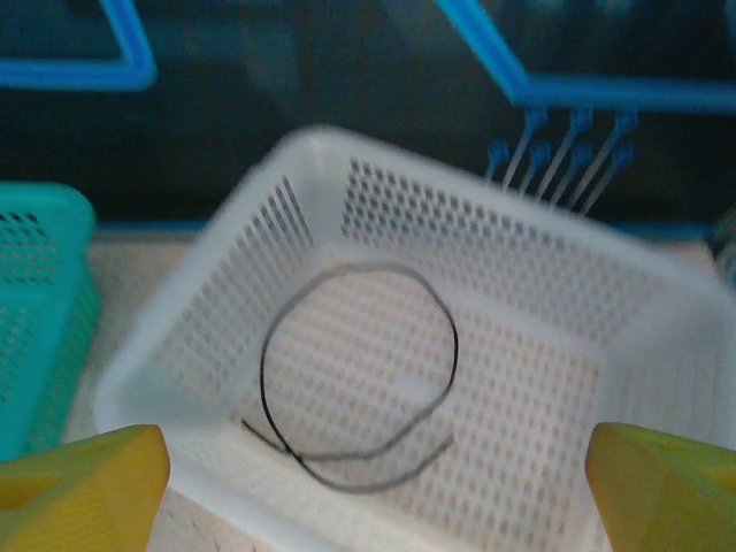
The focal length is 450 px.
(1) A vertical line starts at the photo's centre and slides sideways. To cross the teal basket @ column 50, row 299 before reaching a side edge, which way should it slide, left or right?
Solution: left
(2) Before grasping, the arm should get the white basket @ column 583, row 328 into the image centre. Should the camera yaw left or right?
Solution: right
